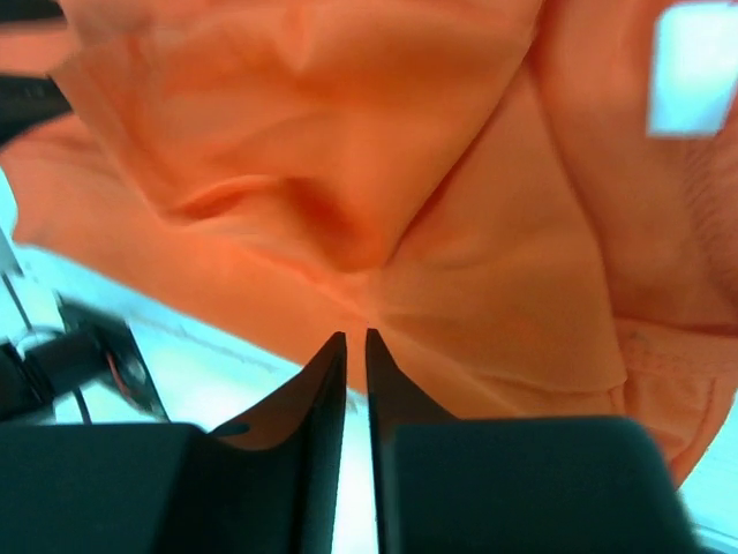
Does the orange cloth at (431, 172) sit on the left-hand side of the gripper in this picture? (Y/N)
N.
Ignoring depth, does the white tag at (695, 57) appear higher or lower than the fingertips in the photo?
Higher.
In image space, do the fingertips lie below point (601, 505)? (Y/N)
N.
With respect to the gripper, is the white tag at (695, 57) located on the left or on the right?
Right.
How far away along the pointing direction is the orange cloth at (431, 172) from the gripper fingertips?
3.7 cm.
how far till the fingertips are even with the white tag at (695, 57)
1.7 cm.
